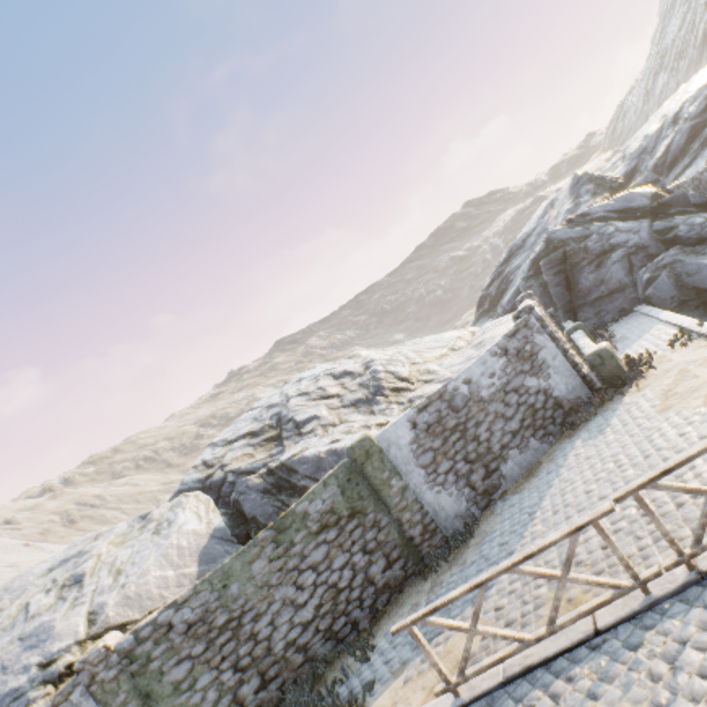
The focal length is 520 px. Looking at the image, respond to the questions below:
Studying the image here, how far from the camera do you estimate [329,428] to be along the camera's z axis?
19.1 metres

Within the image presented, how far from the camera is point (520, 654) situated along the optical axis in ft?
22.9

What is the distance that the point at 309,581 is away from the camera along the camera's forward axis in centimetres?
1155

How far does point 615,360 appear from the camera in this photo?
516 inches

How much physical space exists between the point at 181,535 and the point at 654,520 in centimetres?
1207

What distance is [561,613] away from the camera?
23.5 feet

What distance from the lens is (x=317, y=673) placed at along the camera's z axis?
11.1 m

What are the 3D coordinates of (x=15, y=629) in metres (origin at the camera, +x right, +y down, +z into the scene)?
(-7.73, 6.35, 13.44)

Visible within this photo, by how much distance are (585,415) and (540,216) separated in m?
21.3

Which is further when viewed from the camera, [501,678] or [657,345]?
[657,345]

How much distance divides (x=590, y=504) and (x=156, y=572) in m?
10.3

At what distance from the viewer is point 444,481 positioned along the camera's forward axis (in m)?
12.5

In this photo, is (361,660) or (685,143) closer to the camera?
(361,660)

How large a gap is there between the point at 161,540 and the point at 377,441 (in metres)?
6.55

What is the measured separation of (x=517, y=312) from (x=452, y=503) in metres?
5.38

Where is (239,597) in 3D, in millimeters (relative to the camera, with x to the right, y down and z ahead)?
(-2240, 4934, 11287)

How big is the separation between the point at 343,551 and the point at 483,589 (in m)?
5.44

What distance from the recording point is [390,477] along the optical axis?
1211 cm

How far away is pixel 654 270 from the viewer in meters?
18.7

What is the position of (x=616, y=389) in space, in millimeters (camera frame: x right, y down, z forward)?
(6928, 919, 13047)

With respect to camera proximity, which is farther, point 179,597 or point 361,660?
point 179,597

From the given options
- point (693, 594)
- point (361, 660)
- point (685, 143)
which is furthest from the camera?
point (685, 143)

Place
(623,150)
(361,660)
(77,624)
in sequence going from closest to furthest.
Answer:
1. (361,660)
2. (77,624)
3. (623,150)
